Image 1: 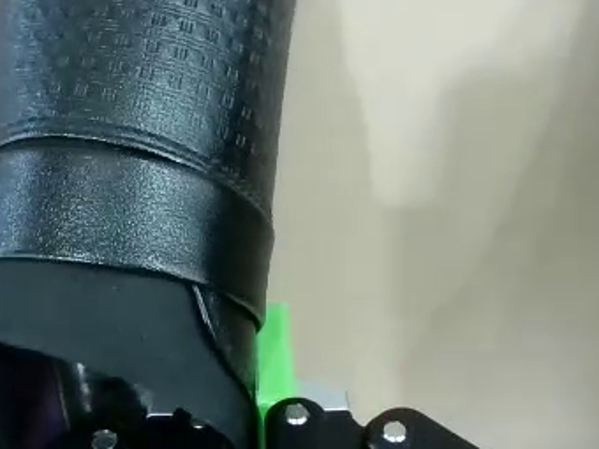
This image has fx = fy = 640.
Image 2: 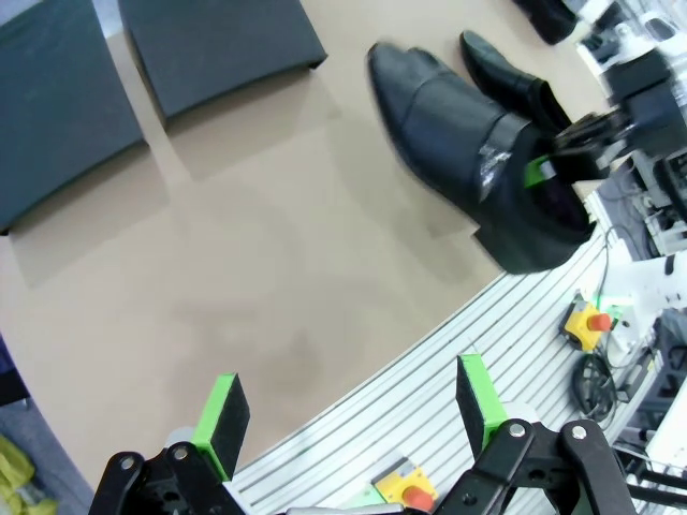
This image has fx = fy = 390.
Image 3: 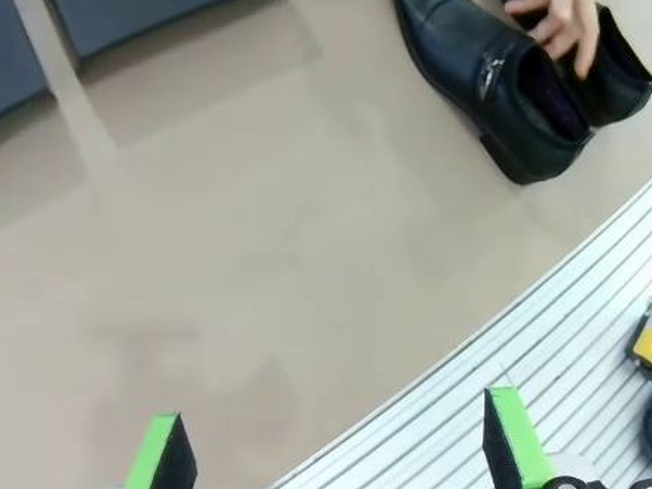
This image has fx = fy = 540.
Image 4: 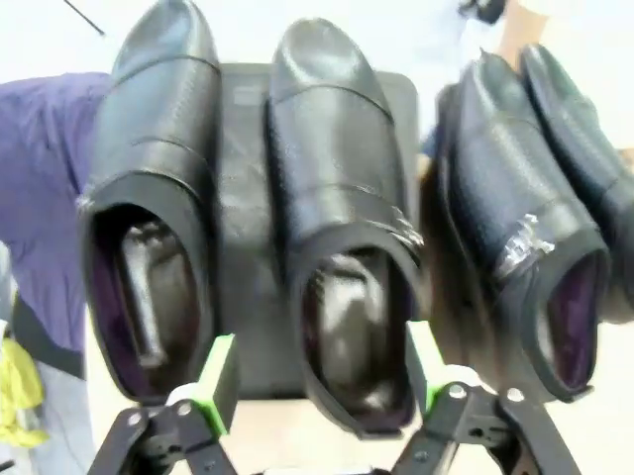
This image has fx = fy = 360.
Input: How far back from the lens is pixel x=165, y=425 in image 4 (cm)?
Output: 9.0
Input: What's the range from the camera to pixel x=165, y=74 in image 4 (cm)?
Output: 20.3
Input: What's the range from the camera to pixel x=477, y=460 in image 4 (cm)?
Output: 31.7
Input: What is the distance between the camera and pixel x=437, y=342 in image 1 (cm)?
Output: 20.1
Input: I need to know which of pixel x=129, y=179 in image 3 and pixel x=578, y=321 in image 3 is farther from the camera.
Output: pixel x=578, y=321 in image 3
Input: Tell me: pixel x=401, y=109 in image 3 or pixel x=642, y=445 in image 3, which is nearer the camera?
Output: pixel x=401, y=109 in image 3
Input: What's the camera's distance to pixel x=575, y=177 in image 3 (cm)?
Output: 57.0
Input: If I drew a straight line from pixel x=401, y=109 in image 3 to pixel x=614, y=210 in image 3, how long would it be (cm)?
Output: 29.1
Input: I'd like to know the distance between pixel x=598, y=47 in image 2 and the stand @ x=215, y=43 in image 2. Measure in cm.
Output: 253.7
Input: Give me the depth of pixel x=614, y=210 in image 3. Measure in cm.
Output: 58.0
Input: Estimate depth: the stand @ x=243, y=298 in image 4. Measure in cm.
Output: 24.2
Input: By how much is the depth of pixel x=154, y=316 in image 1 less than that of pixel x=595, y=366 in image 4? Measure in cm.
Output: 8.7
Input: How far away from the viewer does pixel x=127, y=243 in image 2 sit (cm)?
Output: 40.5
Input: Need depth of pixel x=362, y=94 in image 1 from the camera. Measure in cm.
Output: 17.8
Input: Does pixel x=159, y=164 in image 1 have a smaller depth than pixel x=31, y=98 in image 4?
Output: yes
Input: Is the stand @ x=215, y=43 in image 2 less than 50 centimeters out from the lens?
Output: yes
